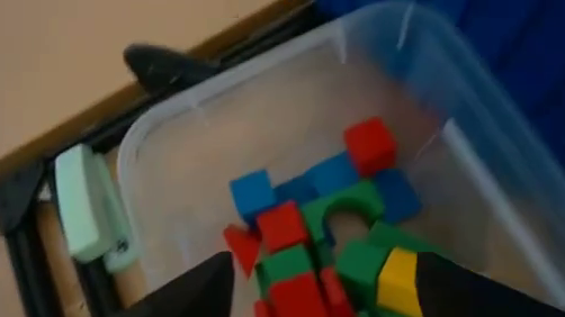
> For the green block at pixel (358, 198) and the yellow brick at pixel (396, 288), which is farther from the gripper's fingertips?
green block
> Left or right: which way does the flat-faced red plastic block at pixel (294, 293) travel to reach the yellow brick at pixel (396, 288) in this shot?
right
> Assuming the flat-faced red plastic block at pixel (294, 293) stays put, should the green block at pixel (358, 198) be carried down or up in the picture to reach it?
down
